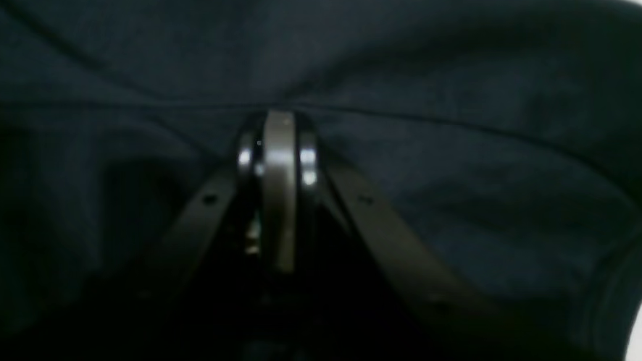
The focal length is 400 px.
Prompt: the depth at the point at (394, 66) in millimetres?
Response: 144

Prompt: Give me the depth of the point at (200, 39). (in millimetres)
Response: 138

Prompt: What's the camera's distance to the point at (435, 97) in millimetres?
Response: 148

Prompt: Calculate the distance from the point at (84, 37) to the point at (394, 66). (in millimetres)
Response: 112

Prompt: Judging from the image, how far is the point at (200, 39) from the point at (409, 13) in millimetres?
Response: 75

